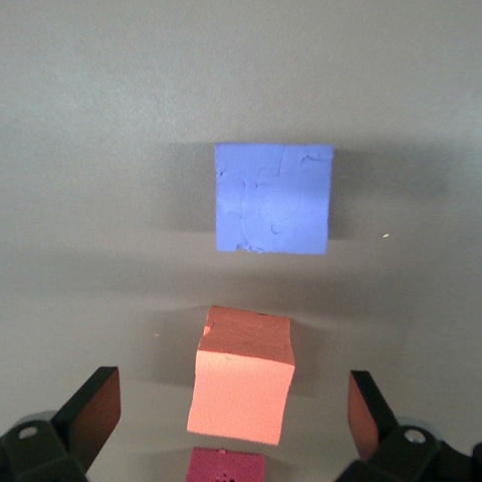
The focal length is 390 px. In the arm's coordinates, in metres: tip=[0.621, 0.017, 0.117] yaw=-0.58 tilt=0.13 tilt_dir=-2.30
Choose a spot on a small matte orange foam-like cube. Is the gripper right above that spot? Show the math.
Small matte orange foam-like cube: at (243, 356)
Going straight down, the gripper lands at: (248, 293)
Gap right in the picture ~ 0.000 m
Gap up in the picture ~ -0.019 m
Picture right, in the arm's axes = (cos(yaw), sin(yaw)) = (cos(-0.58), sin(-0.58)) = (0.836, -0.548)
Picture up, in the arm's axes = (-sin(yaw), cos(yaw)) = (0.548, 0.836)
Move = gap right * picture right + gap up * picture up = 0.000 * (0.836, -0.548) + (-0.019) * (0.548, 0.836) = (-0.010, -0.016) m
Goal = tip + move = (0.621, 0.017) + (-0.010, -0.016) = (0.611, 0.001) m
Length of the move = sqrt((-0.010)**2 + (-0.016)**2) = 0.019 m
Lined up (within 0.02 m)? 0.019 < 0.02, so yes
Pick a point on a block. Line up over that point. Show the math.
Block: at (272, 186)
Going straight down, the gripper lands at: (248, 293)
Gap right in the picture ~ 0.018 m
Gap up in the picture ~ 0.081 m
Picture right, in the arm's axes = (cos(yaw), sin(yaw)) = (cos(-0.58), sin(-0.58)) = (0.836, -0.548)
Picture up, in the arm's axes = (-sin(yaw), cos(yaw)) = (0.548, 0.836)
Move = gap right * picture right + gap up * picture up = 0.018 * (0.836, -0.548) + 0.081 * (0.548, 0.836) = (0.059, 0.058) m
Goal = tip + move = (0.621, 0.017) + (0.059, 0.058) = (0.680, 0.075) m
Length of the move = sqrt(0.059**2 + 0.058**2) = 0.083 m
Lined up before moving (within 0.02 m)? 0.083 >= 0.02, so no
